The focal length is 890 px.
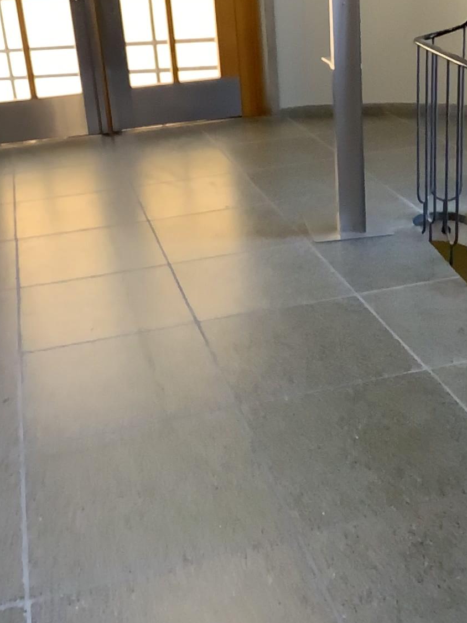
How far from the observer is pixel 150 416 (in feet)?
9.74

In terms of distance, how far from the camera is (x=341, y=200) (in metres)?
4.27

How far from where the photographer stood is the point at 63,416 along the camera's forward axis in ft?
9.85

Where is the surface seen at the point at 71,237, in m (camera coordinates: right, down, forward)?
(-0.83, -0.38, 4.59)

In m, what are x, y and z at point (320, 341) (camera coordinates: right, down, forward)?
(0.33, 0.11, 3.35)

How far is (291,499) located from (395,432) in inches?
17.3

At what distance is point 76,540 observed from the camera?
2425 millimetres

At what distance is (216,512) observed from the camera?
249cm

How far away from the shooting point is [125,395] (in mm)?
3101

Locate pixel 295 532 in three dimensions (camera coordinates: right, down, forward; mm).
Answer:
(164, 576, 2384)

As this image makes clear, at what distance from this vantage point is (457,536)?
231cm

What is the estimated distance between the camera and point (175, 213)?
4820 millimetres

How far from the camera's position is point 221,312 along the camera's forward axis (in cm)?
365
